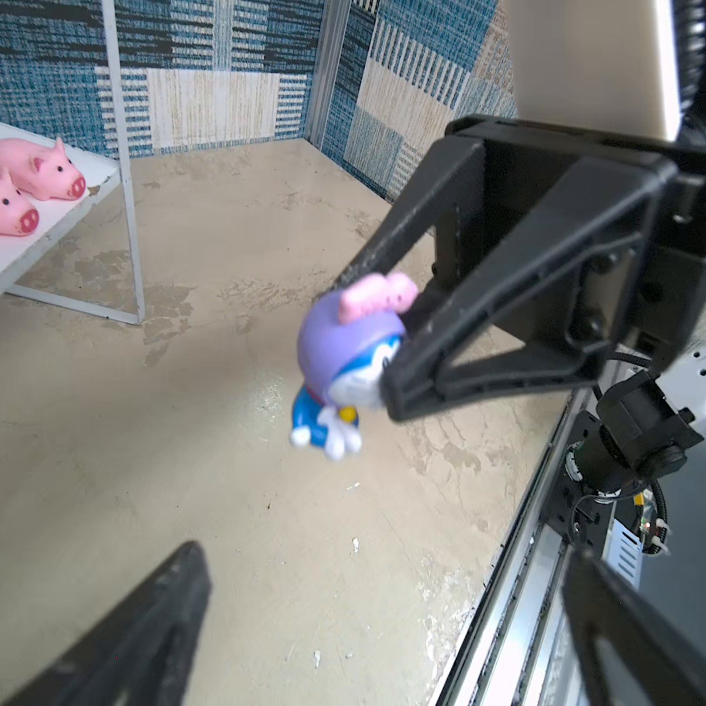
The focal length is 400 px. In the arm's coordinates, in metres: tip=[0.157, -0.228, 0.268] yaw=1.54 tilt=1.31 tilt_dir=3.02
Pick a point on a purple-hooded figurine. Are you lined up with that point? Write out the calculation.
Purple-hooded figurine: pixel (347, 360)
Going straight down, the gripper lands: below the image
Gap right in the image: about -0.020 m
Gap up in the image: about 0.028 m
Image right, in the arm's axes = (cos(yaw), sin(yaw)) = (cos(1.54), sin(1.54)) = (0.031, 1.000)
Image up, in the arm's axes = (-sin(yaw), cos(yaw)) = (-1.000, 0.031)
Move = gap right * image right + gap up * image up = -0.020 * (0.031, 1.000) + 0.028 * (-1.000, 0.031) = (-0.029, -0.019) m
Goal = tip + move = (0.157, -0.228) + (-0.029, -0.019) = (0.128, -0.247) m
Length of the move = sqrt((-0.029)^2 + (-0.019)^2) = 0.035 m
Lined up (within 0.02 m)? 0.035 >= 0.02, so no
